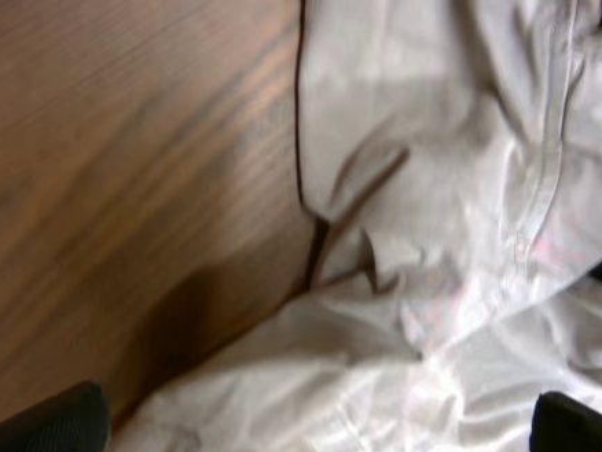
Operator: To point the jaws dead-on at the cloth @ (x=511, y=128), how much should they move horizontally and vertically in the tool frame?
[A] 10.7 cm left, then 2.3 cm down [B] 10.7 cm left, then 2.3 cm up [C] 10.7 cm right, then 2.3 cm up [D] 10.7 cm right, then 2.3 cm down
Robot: C
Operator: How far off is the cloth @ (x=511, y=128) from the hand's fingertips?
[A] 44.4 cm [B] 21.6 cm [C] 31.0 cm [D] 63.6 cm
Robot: B
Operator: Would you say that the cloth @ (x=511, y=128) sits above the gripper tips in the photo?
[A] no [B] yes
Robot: B
